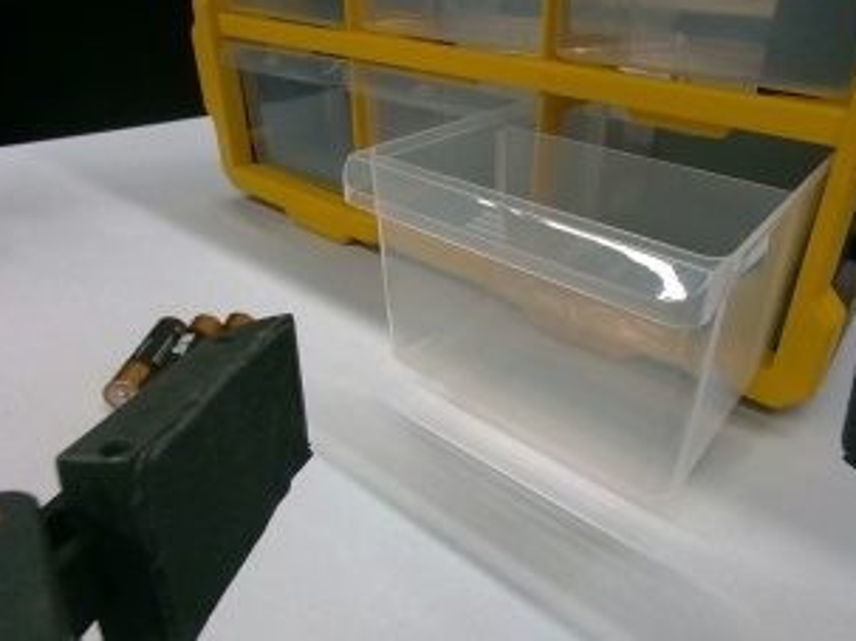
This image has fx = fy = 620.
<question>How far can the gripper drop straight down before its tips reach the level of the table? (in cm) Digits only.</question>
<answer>9.2</answer>
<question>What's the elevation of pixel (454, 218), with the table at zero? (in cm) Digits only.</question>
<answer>9.2</answer>
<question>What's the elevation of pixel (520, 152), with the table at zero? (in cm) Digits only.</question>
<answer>8.9</answer>
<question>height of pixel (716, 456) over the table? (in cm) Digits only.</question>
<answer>0.0</answer>
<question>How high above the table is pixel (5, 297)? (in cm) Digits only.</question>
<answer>0.0</answer>
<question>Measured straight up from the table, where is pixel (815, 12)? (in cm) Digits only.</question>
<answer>14.3</answer>
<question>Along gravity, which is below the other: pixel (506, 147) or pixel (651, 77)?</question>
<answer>pixel (506, 147)</answer>
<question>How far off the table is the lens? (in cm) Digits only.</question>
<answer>15.1</answer>
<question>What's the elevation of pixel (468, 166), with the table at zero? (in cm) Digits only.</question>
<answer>8.4</answer>
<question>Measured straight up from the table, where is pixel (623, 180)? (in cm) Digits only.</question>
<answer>8.7</answer>
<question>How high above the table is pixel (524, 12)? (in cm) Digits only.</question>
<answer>13.5</answer>
